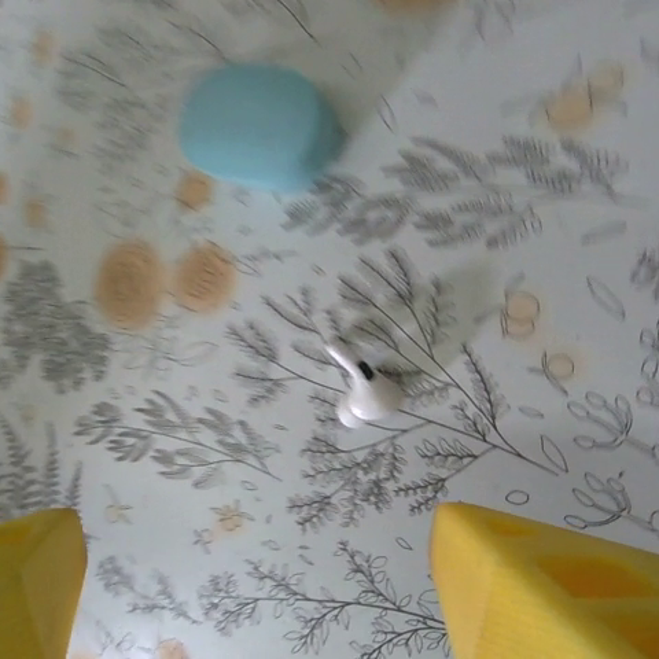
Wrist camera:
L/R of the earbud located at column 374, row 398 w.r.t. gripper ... Right.
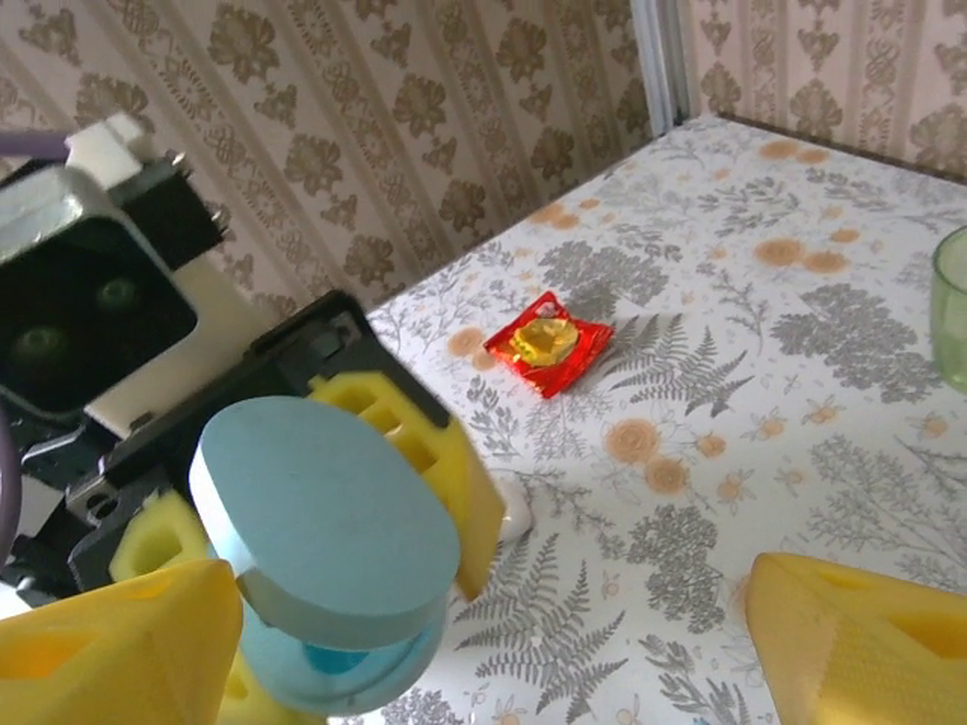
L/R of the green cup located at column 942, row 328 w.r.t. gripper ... Right.
